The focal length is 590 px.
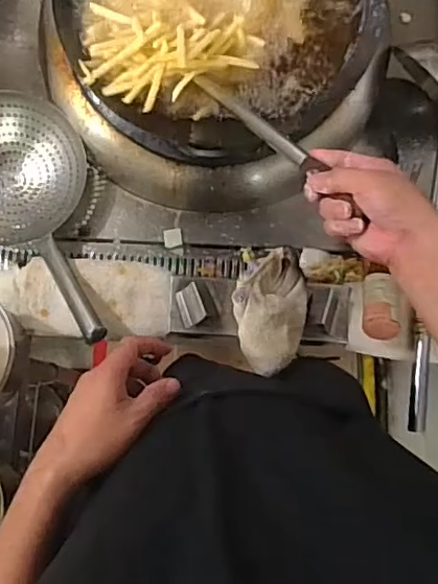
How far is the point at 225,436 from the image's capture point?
44.2 cm

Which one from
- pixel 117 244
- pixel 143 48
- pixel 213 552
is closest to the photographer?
pixel 213 552

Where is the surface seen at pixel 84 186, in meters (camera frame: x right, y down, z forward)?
(-0.213, -0.167, 0.919)

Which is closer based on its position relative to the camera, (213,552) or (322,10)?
(213,552)

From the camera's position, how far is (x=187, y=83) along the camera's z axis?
75.7 centimetres

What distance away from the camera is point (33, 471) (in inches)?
18.70

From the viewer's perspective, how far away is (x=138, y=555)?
12.96 inches

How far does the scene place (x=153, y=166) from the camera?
87.4 centimetres

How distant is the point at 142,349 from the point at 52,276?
32.8 centimetres

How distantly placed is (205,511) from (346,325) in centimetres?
55.4

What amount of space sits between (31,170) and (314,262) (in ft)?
1.542

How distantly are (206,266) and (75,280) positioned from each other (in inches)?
8.42

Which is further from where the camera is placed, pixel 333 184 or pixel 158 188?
pixel 158 188

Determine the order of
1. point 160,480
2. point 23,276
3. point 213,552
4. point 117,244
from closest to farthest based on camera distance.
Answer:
point 213,552
point 160,480
point 23,276
point 117,244

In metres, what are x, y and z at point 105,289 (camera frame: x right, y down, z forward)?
(-0.164, -0.003, 0.844)

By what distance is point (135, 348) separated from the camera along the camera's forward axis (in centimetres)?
54.5

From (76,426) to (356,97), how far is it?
2.148 ft

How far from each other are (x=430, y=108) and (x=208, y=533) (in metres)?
0.865

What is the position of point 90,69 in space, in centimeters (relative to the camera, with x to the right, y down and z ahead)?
(-16.9, -29.2, 76.0)

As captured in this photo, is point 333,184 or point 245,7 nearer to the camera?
point 333,184

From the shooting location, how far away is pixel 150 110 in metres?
0.763

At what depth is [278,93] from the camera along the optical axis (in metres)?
0.810

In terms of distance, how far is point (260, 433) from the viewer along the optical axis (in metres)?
0.446
